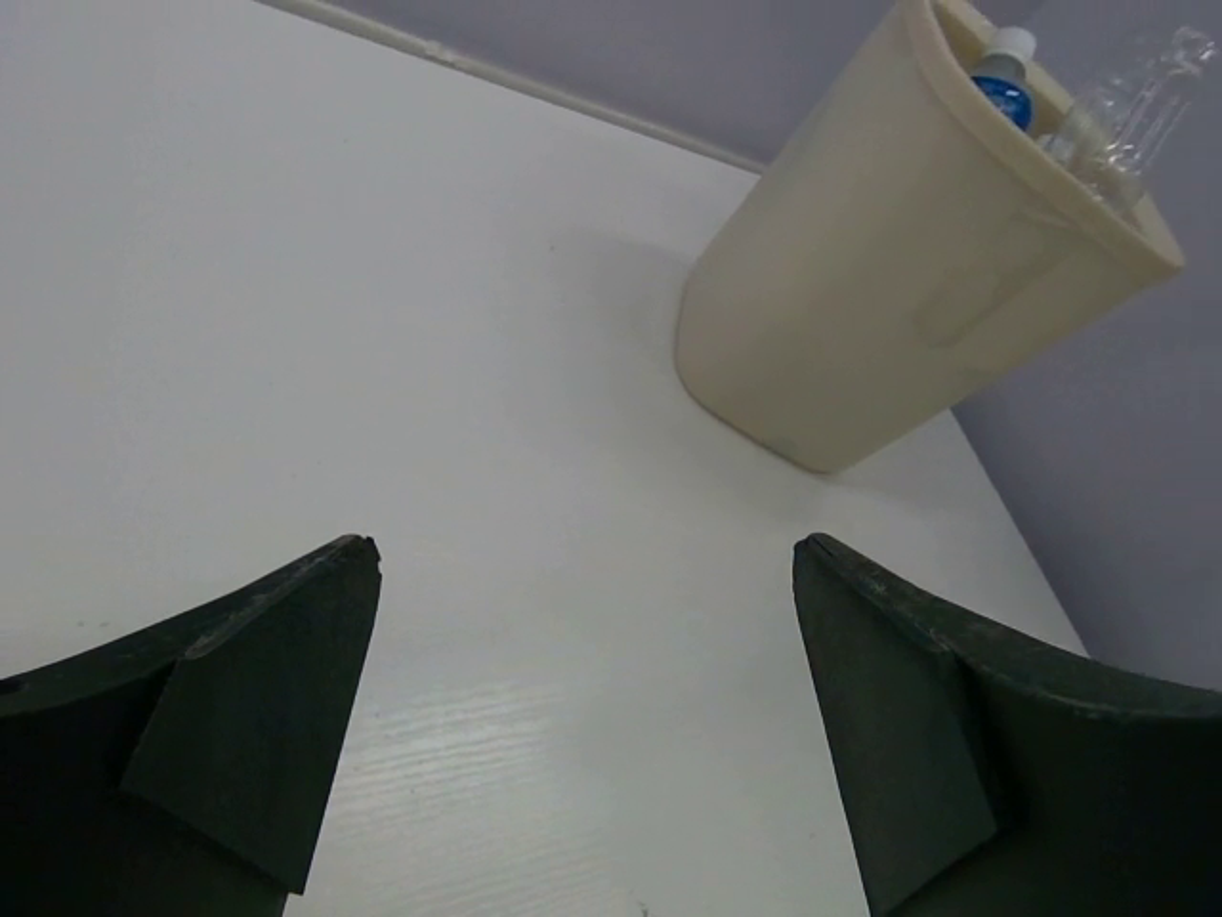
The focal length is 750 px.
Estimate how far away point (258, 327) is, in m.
0.384
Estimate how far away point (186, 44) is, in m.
0.463
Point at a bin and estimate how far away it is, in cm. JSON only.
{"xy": [913, 249], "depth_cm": 42.9}
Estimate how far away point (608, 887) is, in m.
0.329
